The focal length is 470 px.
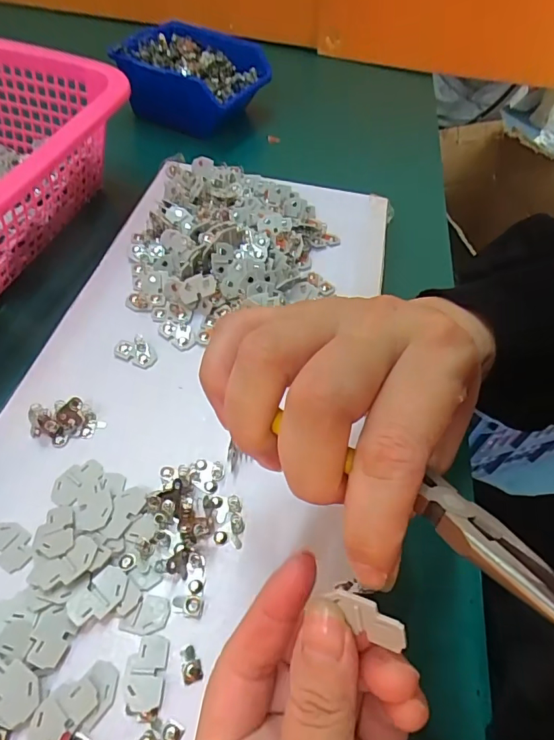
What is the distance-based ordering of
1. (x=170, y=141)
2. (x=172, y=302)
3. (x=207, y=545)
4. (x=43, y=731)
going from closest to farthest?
(x=43, y=731)
(x=207, y=545)
(x=172, y=302)
(x=170, y=141)

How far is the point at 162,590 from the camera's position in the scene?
217mm

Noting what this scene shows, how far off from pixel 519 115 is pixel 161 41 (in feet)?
7.222

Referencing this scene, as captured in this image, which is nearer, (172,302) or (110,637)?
(110,637)

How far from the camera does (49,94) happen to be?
40.6cm

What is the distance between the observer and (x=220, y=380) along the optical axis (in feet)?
0.527

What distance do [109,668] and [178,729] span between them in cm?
3.7

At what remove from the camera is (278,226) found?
36.5 cm

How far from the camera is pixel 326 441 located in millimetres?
128

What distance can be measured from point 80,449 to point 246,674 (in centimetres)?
15.3

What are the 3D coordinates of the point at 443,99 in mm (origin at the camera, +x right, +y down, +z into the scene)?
(432, -701, 1226)

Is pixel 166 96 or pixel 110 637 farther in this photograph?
pixel 166 96

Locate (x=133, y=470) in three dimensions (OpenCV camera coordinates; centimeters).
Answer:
(-7.6, 5.3, 25.2)

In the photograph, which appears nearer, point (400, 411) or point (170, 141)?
point (400, 411)

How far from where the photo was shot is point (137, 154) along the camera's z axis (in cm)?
55.3

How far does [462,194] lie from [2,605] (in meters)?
1.141

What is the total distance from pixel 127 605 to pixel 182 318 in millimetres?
175

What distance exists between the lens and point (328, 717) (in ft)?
0.431

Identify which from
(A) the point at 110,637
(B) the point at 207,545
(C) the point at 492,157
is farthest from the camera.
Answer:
(C) the point at 492,157

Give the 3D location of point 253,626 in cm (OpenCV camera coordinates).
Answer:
(-0.8, 8.2, 15.2)

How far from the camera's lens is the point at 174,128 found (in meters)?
0.508

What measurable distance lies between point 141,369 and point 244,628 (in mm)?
178

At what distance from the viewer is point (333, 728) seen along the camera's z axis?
130 mm
